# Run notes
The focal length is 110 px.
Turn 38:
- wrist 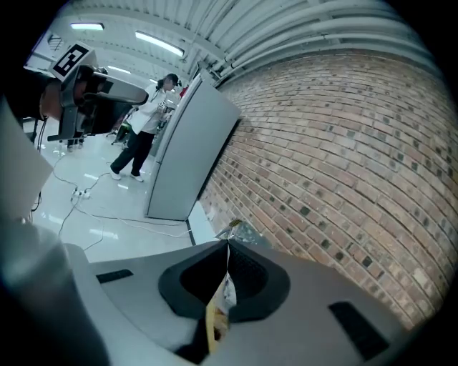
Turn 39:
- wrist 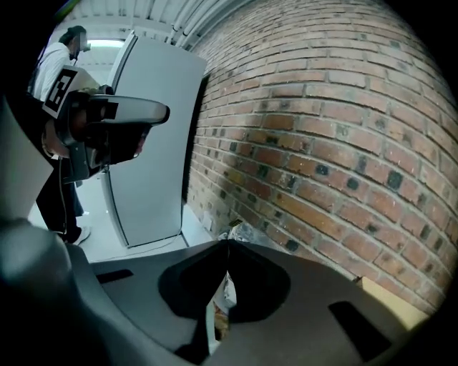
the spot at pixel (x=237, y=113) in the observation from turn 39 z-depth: 16.9 inches
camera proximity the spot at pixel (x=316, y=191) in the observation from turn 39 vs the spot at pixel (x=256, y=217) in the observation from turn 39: the spot at pixel (x=316, y=191) in the observation from turn 39
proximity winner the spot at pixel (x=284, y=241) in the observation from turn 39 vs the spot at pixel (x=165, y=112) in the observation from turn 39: the spot at pixel (x=165, y=112) in the observation from turn 39
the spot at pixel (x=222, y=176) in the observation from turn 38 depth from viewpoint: 41.9 inches
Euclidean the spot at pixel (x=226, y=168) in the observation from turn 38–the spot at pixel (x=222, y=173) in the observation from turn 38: 2.8 inches
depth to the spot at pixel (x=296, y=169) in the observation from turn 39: 11.0 inches
